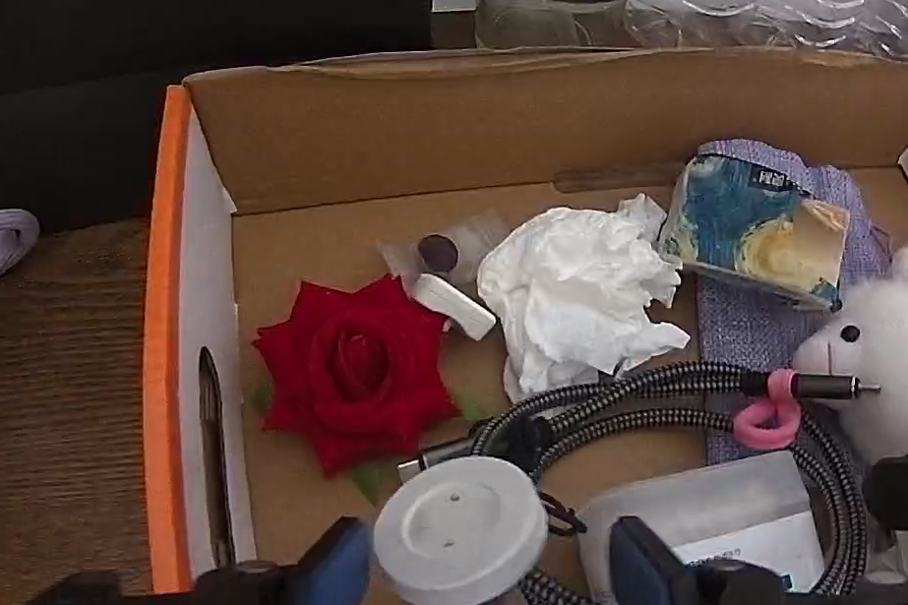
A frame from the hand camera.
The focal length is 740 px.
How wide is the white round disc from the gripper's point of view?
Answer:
Approximately 36 mm
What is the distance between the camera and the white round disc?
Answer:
Approximately 150 mm
